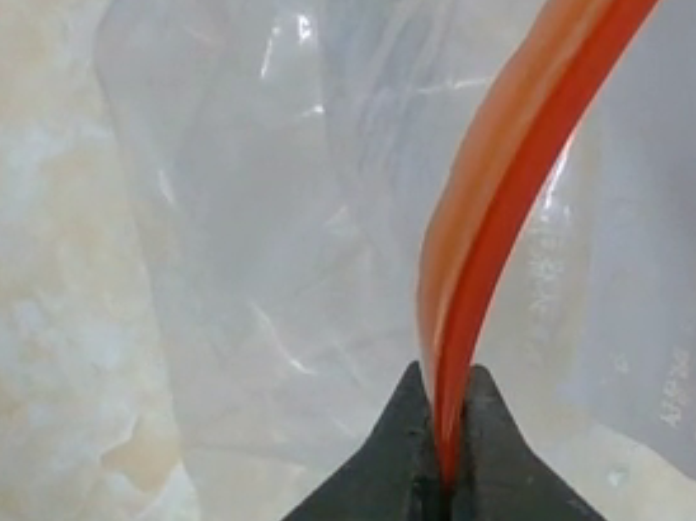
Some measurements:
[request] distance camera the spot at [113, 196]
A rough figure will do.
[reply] It's 43 cm away.
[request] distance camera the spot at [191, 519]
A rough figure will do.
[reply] It's 44 cm away.
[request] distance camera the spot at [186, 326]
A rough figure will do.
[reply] It's 43 cm away.
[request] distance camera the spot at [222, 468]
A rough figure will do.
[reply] It's 43 cm away.
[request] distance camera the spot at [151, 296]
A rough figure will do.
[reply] It's 43 cm away.
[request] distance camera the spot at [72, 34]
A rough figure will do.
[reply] It's 43 cm away.
